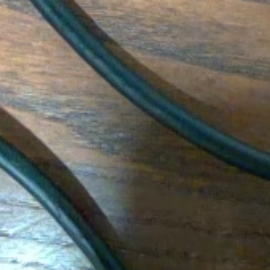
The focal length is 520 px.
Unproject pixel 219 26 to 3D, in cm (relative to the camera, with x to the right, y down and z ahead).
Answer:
(1.6, -2.0, 9.5)

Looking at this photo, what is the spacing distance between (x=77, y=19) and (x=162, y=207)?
3.8 centimetres

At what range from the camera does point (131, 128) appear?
0.320 feet

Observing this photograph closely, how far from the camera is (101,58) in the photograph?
0.318 feet

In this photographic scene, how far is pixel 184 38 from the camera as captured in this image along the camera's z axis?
0.096 meters

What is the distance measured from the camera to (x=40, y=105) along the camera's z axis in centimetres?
10.0

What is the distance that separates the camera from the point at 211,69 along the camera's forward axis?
9.5cm

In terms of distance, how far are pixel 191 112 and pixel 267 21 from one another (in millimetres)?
22

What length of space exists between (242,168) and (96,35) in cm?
3.7

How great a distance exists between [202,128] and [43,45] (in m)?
0.034

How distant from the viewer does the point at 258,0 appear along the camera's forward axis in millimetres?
94

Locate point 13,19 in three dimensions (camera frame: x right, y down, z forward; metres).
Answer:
(-0.023, -0.022, 0.101)

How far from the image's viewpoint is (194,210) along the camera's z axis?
0.313 ft

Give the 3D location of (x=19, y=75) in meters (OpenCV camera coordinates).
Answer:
(-0.022, -0.011, 0.101)

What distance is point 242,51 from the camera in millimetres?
94

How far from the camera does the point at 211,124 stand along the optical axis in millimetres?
95
